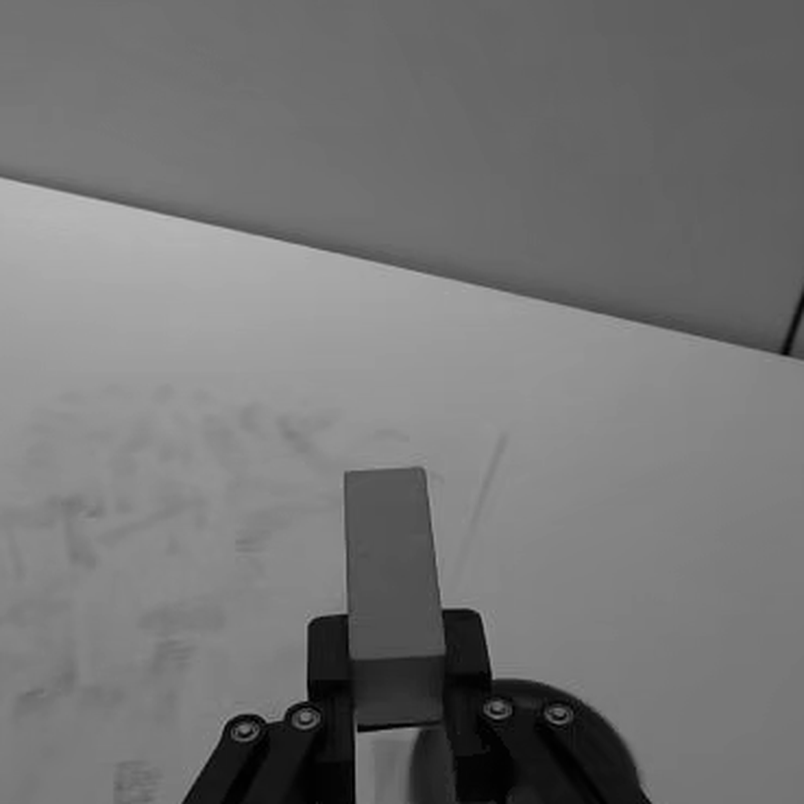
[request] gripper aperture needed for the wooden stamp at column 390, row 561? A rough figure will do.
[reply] 2 centimeters
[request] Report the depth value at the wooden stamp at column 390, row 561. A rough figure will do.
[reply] 17 centimeters
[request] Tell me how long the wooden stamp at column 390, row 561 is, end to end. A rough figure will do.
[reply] 5 centimeters
